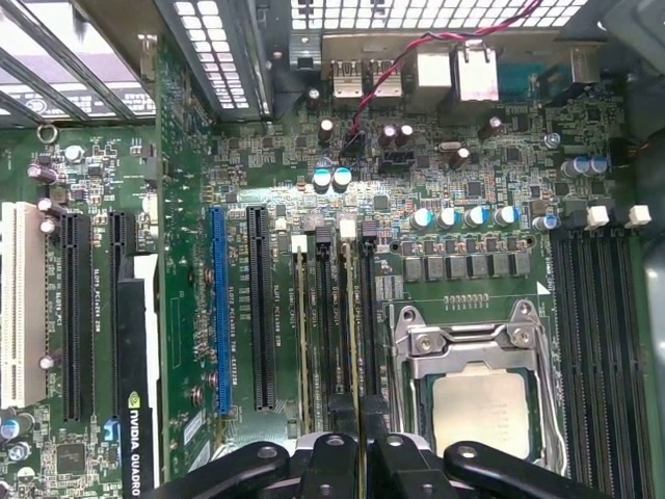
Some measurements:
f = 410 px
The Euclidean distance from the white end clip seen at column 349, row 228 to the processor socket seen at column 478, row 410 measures 10.0 cm.
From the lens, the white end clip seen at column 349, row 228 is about 17.6 cm away.
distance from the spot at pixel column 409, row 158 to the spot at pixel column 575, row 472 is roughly 16.5 cm
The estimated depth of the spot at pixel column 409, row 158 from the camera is 18.9 cm.
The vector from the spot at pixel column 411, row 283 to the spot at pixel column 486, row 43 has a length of 10.9 cm.
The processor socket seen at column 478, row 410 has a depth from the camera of 18.4 cm.
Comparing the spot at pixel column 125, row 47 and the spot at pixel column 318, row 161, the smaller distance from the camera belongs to the spot at pixel column 125, row 47.
